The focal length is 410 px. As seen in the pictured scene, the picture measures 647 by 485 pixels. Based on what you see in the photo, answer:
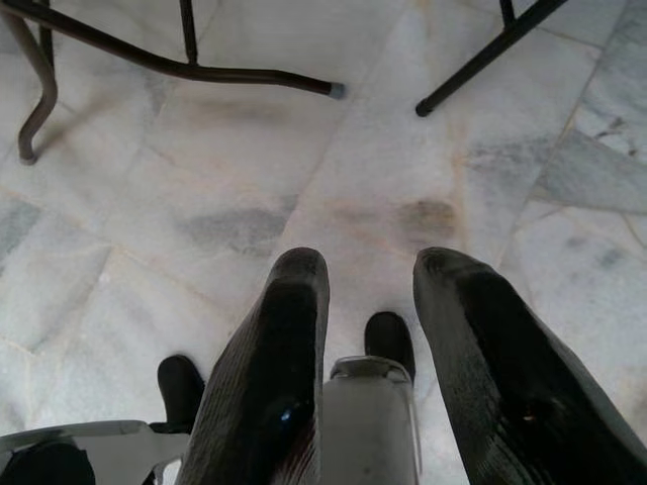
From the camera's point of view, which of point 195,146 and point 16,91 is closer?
point 195,146

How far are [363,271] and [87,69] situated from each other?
0.693 metres

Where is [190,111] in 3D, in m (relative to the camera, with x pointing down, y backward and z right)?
(-0.236, -0.752, -0.246)

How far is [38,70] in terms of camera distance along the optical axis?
22.59 inches

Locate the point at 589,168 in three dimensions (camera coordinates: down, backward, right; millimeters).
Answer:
(-109, -620, 407)

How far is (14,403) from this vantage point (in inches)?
29.01

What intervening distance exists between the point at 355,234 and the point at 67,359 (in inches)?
22.02

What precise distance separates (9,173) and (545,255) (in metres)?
1.000

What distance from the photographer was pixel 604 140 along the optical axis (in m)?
0.622

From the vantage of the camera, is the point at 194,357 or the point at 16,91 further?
the point at 16,91

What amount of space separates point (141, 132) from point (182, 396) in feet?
1.581

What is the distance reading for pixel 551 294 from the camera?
1.994ft

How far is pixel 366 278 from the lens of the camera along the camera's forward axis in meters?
0.650

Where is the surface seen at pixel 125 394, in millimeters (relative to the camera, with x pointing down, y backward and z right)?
(265, -694, -338)

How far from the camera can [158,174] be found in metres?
0.743

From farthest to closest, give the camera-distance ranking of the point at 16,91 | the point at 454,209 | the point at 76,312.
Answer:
the point at 16,91, the point at 76,312, the point at 454,209

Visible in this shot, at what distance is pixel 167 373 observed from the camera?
669 mm

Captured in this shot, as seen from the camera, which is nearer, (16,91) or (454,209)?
(454,209)

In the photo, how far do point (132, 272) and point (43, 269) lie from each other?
19.2 centimetres

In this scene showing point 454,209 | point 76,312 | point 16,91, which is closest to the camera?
point 454,209

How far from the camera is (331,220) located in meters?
0.670

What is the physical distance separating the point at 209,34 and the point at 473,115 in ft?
1.685

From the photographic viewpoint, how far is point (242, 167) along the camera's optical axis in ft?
2.338
